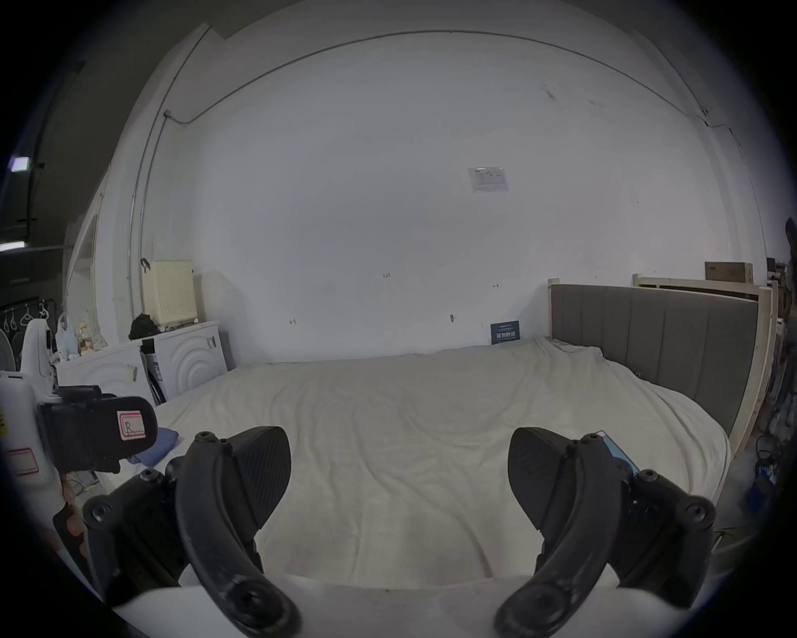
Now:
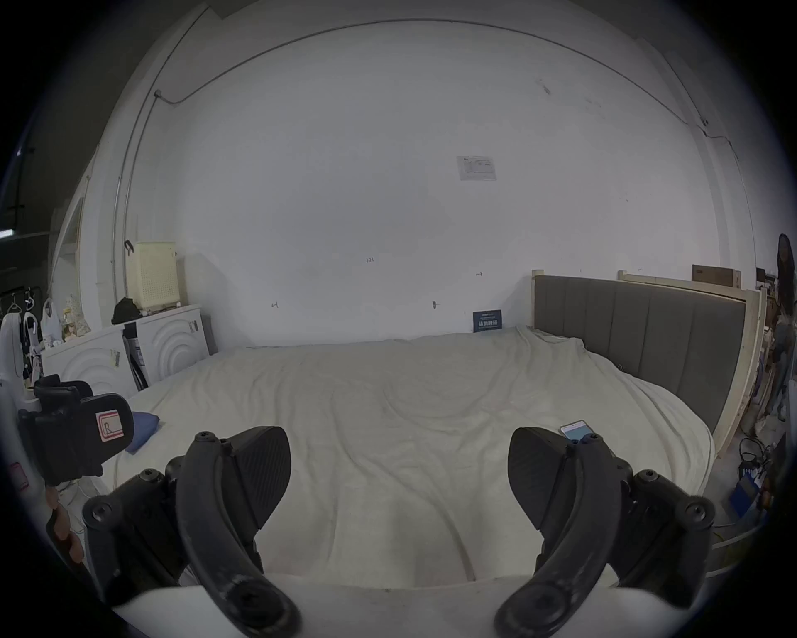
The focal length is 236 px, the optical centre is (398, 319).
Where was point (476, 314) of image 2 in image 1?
[493, 326]
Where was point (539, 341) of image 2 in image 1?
[557, 351]
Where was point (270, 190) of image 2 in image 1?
[285, 208]
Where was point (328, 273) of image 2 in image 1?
[345, 289]
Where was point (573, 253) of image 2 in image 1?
[588, 259]
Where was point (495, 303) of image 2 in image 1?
[512, 314]
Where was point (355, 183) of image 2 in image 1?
[368, 199]
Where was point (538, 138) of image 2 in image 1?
[546, 145]
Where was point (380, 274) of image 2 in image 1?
[397, 289]
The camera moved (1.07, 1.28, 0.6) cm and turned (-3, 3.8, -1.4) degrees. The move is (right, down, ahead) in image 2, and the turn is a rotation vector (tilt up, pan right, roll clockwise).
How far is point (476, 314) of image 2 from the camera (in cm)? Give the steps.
In image 1: (493, 326)
Lens distortion: small
Corrected for the turn = (493, 326) rotated by (3, -3.8, 1.4) degrees = (475, 316)
Parallax in y = 316 − 314 = 2 px, too small to triangulate
Depth ≈ 131.8 cm
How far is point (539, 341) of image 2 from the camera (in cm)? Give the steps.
In image 1: (557, 351)
Lens distortion: too large to triangulate
Depth ≈ 90.8 cm
